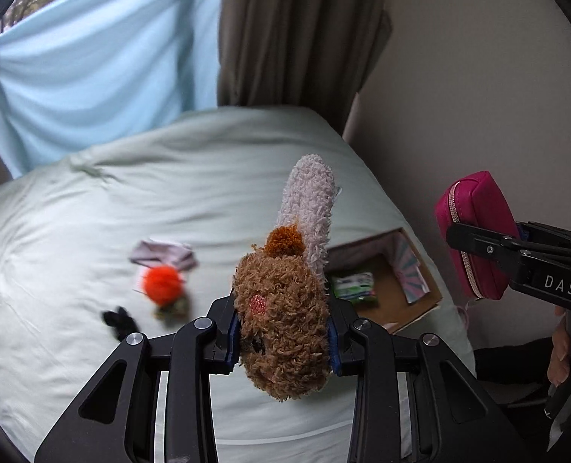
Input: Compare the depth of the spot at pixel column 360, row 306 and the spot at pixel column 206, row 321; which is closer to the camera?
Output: spot at pixel column 206, row 321
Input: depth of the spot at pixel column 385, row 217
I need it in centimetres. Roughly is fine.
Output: 53
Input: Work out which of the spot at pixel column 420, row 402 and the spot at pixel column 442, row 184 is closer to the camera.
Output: spot at pixel column 420, row 402
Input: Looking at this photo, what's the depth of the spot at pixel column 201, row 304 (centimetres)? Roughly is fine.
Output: 37
